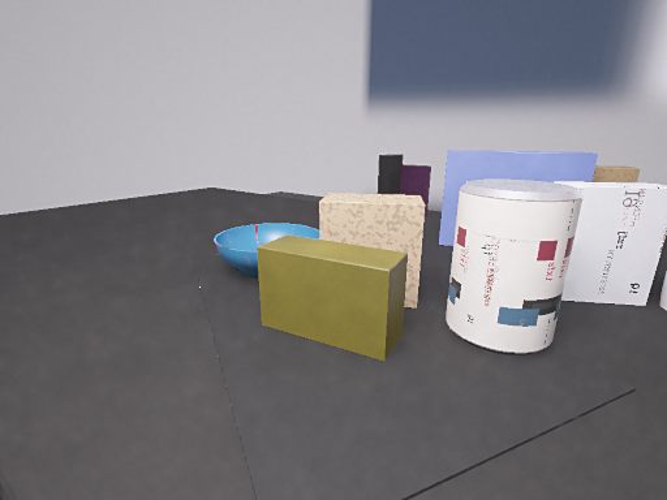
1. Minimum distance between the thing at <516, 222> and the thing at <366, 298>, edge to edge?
~0.04 m
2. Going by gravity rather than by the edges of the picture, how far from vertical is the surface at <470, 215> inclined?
~0°
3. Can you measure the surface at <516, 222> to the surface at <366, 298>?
~0.10 m
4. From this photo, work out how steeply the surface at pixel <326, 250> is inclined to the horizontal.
~0°
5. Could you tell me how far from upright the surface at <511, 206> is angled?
~1°
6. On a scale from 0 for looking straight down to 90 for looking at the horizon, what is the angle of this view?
~72°
